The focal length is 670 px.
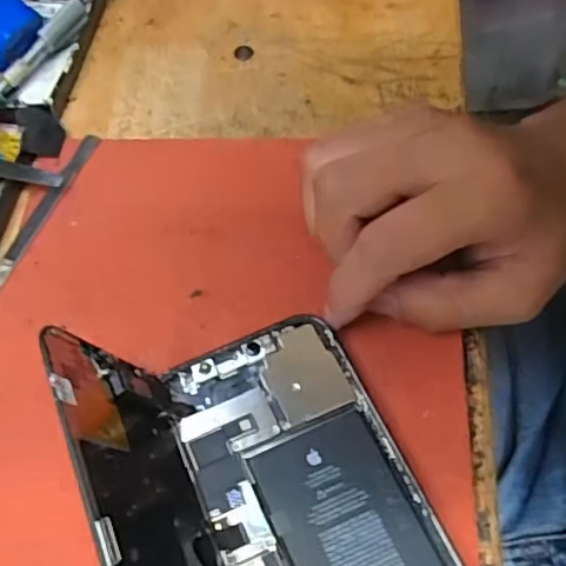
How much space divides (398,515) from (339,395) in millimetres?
49

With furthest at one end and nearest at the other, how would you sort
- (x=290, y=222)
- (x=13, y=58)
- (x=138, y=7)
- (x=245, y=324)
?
(x=138, y=7) > (x=13, y=58) > (x=290, y=222) > (x=245, y=324)

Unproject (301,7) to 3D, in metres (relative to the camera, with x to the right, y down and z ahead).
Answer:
(0.010, -0.158, 0.400)

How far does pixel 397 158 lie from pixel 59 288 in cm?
15.7

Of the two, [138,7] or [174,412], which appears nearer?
[174,412]

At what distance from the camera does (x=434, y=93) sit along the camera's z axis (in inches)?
14.20

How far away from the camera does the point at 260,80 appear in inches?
14.64

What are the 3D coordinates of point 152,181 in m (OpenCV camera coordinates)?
(-0.065, -0.050, 0.331)

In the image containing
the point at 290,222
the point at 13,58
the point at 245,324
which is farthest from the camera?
the point at 13,58

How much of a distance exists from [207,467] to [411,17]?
0.277 meters

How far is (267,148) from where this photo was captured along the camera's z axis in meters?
0.339

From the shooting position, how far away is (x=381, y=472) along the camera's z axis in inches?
9.65

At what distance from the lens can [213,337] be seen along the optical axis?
28.5 centimetres

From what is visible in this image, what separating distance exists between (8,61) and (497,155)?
26.0cm

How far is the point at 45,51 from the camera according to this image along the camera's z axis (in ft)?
1.213

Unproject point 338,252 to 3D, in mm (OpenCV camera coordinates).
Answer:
(21, -12, 269)

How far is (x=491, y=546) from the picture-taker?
24.3 centimetres

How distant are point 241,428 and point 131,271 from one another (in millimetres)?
96

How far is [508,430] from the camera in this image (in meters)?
0.434

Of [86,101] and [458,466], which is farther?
[86,101]

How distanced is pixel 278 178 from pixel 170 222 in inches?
2.24

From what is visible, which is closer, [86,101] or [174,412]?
[174,412]

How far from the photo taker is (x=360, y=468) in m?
0.246
